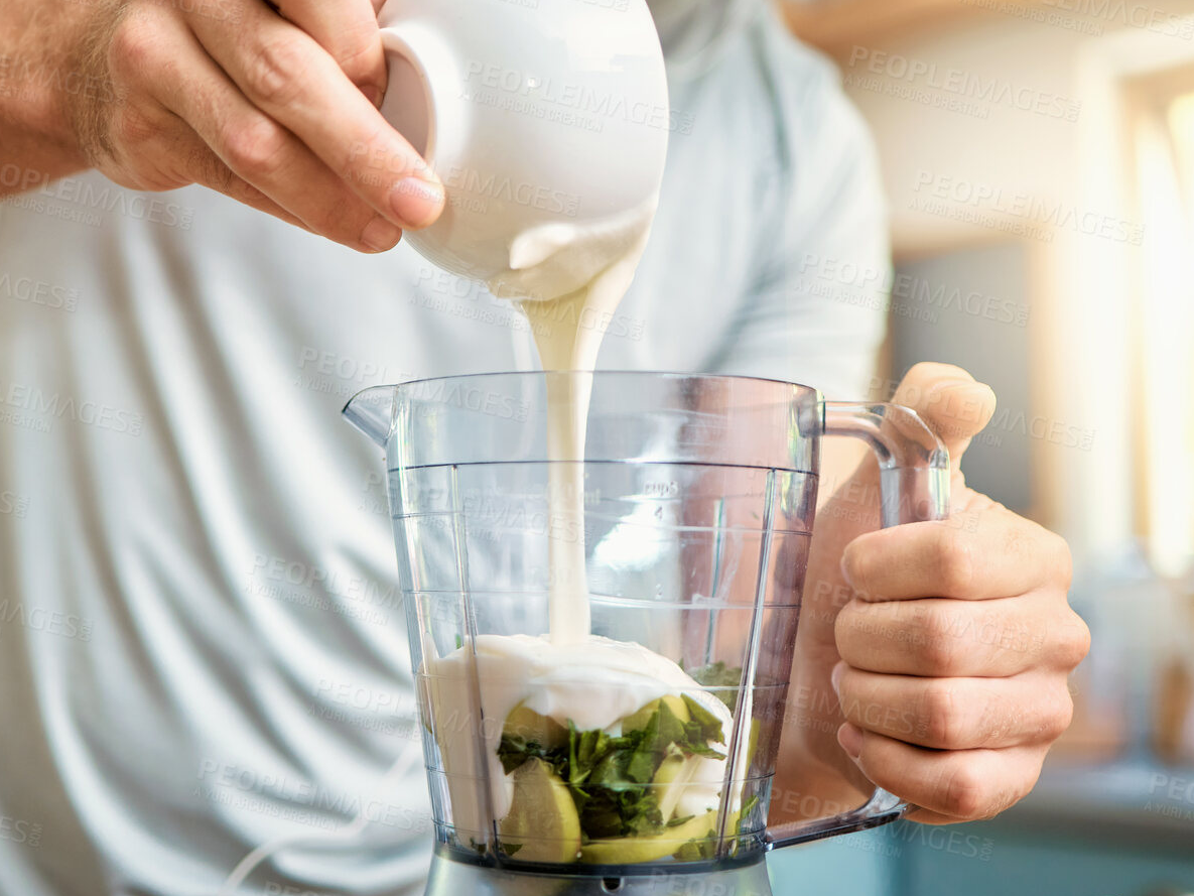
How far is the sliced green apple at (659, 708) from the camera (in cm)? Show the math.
Edge pixels: (618, 722), (688, 711)
True size ≈ 2.3 cm
Size in pixels = sqrt((688 - 618)^2 + (722 - 711)^2) = 71 px
Focal length ≈ 1380 px
Distance from the camera = focal length * true size / size in pixels = 1380 * 2.3 / 71 = 44.7 cm
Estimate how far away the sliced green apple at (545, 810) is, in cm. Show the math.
Edge pixels: (539, 759), (539, 861)
True size ≈ 3.3 cm
Size in pixels = 861 - 759 = 102 px
Distance from the camera = focal length * true size / size in pixels = 1380 * 3.3 / 102 = 44.6 cm
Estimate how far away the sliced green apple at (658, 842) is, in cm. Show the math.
Edge pixels: (580, 860), (715, 826)
True size ≈ 4.4 cm
Size in pixels = sqrt((715 - 580)^2 + (860 - 826)^2) = 139 px
Distance from the camera = focal length * true size / size in pixels = 1380 * 4.4 / 139 = 43.7 cm
